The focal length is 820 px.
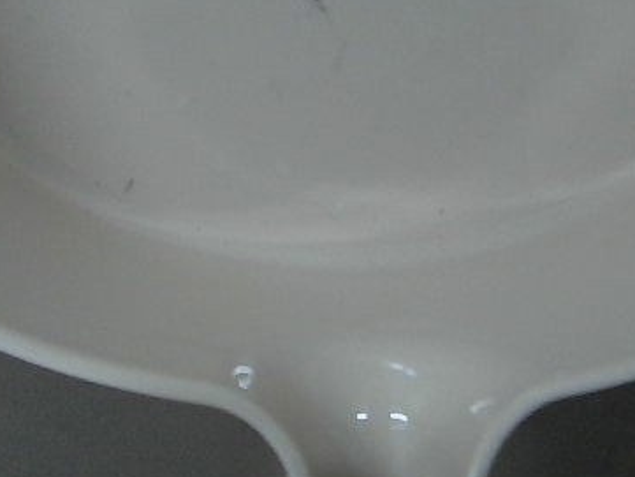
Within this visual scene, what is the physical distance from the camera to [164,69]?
18.1cm

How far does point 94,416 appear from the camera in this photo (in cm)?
19.6

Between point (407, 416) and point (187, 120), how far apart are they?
8.4 cm

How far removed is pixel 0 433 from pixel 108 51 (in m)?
0.094

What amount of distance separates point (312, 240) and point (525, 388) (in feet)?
0.198

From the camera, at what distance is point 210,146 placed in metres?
0.185

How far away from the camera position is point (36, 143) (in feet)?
0.597

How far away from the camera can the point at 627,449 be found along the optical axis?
8.14 inches

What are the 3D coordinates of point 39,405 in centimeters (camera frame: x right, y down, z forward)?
(-6.7, 4.0, 19.5)

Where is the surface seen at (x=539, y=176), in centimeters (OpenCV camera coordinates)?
(5.1, -1.4, 18.7)

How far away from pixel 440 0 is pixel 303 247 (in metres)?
0.062

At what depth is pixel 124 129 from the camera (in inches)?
7.22

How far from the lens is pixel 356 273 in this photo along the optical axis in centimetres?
17.6

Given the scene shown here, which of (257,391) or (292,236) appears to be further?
(292,236)

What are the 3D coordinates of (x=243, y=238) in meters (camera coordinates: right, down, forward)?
(-0.016, 0.000, 0.183)

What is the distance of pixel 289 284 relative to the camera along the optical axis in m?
0.172

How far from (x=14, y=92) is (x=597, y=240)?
13.0 centimetres

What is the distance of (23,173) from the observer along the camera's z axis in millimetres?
180

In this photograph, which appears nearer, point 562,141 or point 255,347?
point 255,347

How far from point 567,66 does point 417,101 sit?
35 mm

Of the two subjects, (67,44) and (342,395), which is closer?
(342,395)
